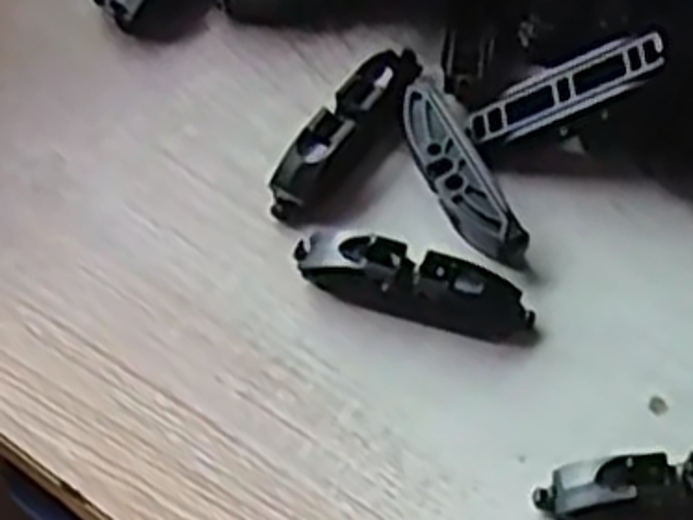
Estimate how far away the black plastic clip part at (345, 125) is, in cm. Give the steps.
Edges: (414, 53), (271, 212)
Physical size ≈ 7.7 cm
Apparent size = √((414 − 271)² + (212 − 53)²) = 214 px
Focal length ≈ 1220 px
Distance = focal length × physical size ÷ apparent size = 1220 × 7.7 ÷ 214 = 43.9 cm
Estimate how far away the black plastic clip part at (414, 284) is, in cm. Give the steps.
Edges: (294, 249), (536, 319)
Physical size ≈ 8.5 cm
Apparent size = √((536 − 294)² + (319 − 249)²) = 252 px
Distance = focal length × physical size ÷ apparent size = 1220 × 8.5 ÷ 252 = 41.2 cm
